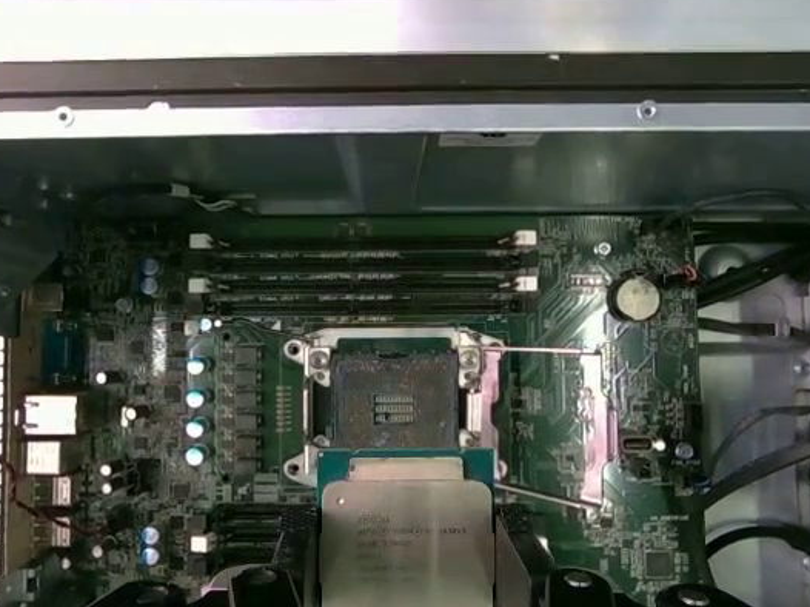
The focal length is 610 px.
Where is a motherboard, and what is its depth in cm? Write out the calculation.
Location: (224, 347)
Edge pixels: (28, 399), (698, 410)
Size in pixels = √((698 − 28)² + (410 − 399)²) = 670 px
Physical size ≈ 29.8 cm
Distance from the camera = focal length × physical size ÷ size in pixels = 610 × 29.8 ÷ 670 = 27.1 cm
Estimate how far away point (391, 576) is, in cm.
15.1
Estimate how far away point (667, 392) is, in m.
0.284
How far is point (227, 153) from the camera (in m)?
0.200
